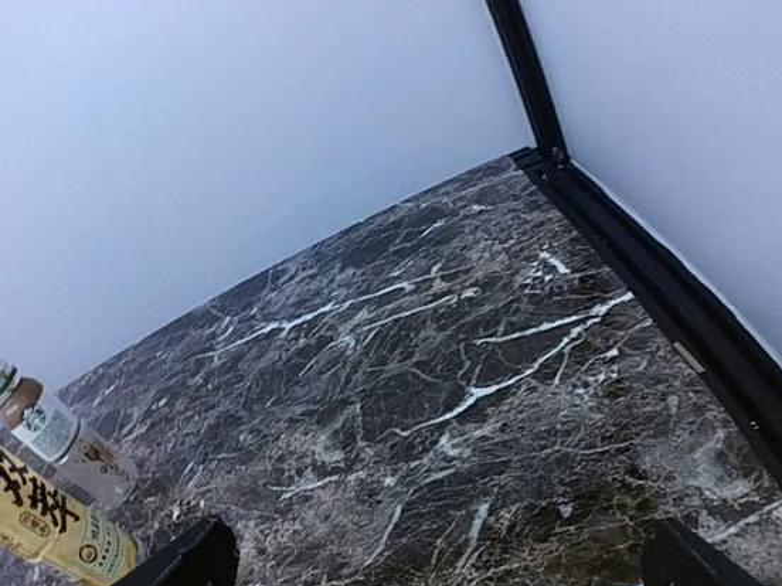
To line up with the bottle seen at column 38, row 419, the gripper must shift left.
For the fingertips to be even with the bottle seen at column 38, row 419, the arm must advance 16.5 centimeters.
